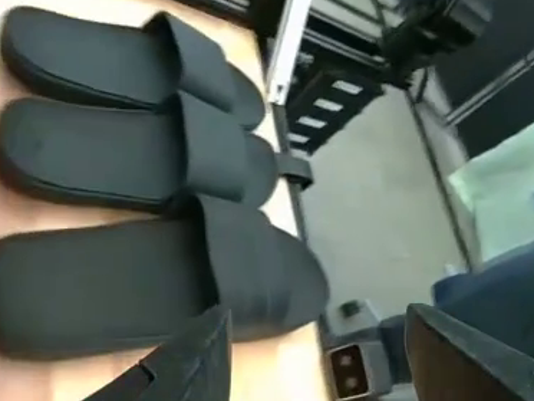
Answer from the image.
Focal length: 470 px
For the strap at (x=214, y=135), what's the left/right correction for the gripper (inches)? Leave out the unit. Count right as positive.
-2.5

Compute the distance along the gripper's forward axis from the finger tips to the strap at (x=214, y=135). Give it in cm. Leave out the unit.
29.4

